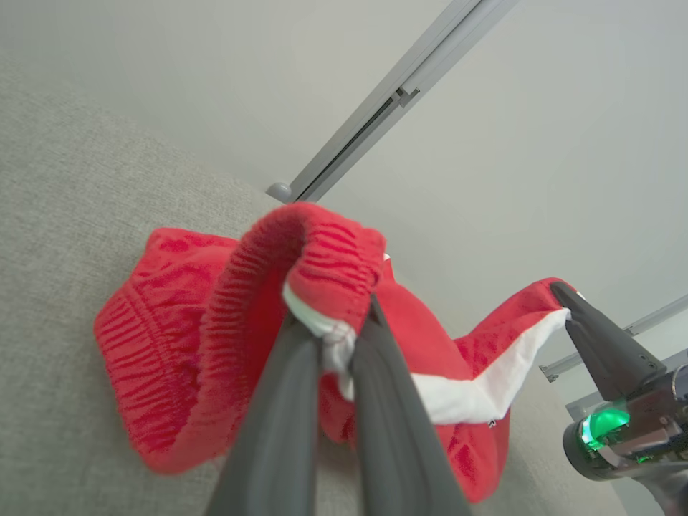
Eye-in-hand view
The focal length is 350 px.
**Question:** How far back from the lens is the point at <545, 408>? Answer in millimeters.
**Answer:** About 457 mm

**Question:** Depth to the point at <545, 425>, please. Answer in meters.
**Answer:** About 0.419 m

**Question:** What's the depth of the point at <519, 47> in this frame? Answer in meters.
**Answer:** About 0.508 m

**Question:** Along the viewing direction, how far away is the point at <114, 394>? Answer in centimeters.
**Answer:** About 12.7 cm

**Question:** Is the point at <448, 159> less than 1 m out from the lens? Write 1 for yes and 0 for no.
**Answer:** 1

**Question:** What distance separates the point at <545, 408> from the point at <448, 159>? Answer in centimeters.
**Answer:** About 42.0 cm

